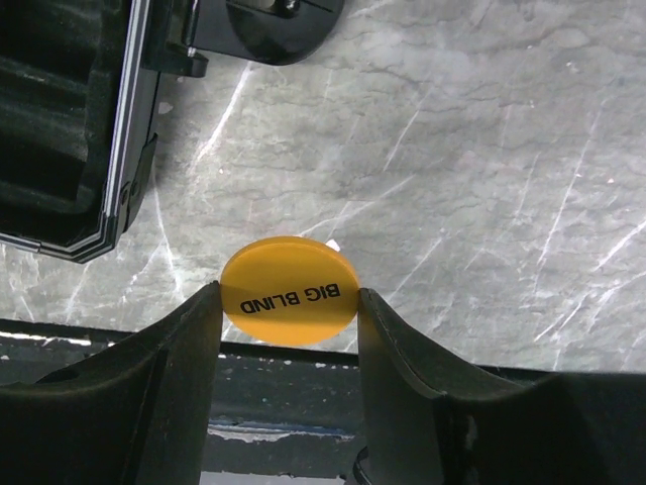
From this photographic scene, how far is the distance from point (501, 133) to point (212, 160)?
0.448 ft

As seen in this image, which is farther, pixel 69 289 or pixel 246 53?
pixel 69 289

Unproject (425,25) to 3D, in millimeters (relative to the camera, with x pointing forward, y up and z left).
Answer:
(183, 90, -42)

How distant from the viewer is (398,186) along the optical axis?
0.218 meters

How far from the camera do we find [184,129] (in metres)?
0.197

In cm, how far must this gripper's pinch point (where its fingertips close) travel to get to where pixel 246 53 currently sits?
8.7

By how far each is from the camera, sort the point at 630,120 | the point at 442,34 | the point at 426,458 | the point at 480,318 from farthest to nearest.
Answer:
1. the point at 480,318
2. the point at 630,120
3. the point at 442,34
4. the point at 426,458

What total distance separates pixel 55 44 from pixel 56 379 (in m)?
0.150

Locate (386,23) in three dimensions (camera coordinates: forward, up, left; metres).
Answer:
(0.181, 0.090, -0.026)

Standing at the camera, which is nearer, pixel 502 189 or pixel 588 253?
pixel 502 189

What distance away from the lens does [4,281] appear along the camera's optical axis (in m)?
0.231

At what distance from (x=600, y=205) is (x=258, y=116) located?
18.0 cm

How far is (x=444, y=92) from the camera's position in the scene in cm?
19.7

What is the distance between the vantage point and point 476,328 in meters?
0.269

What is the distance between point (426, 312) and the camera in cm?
26.0

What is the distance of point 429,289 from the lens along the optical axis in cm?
25.2

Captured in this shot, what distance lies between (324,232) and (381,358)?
0.139m

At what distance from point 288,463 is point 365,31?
0.936ft

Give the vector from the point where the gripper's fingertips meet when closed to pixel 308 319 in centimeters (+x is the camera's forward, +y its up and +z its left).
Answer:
(0.2, -0.9, -0.6)

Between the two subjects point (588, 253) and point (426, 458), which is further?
point (588, 253)

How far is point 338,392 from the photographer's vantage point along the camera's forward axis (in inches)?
11.33

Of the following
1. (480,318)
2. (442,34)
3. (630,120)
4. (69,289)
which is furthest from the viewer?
(480,318)

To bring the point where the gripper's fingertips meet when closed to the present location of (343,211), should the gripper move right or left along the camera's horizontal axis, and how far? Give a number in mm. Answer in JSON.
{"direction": "right", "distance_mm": 22}

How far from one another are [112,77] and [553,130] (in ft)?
0.626

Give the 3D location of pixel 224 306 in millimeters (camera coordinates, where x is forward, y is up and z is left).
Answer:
(148, -22, 34)

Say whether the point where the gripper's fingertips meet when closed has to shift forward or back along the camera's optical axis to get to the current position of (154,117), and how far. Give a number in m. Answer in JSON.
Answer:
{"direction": "forward", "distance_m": 0.031}

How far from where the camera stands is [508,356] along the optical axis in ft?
0.924
